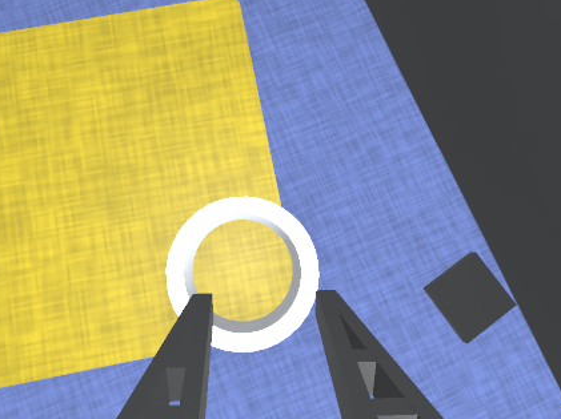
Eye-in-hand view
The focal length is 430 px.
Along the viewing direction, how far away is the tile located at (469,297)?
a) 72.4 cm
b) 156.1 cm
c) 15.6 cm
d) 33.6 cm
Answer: d) 33.6 cm
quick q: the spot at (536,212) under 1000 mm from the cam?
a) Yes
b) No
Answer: a) Yes
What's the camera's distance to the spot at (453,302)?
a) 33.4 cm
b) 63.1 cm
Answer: a) 33.4 cm
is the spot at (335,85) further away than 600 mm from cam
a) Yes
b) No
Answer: b) No
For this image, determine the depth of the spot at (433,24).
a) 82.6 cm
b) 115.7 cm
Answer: a) 82.6 cm
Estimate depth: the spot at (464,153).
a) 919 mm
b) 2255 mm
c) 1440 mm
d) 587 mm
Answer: a) 919 mm
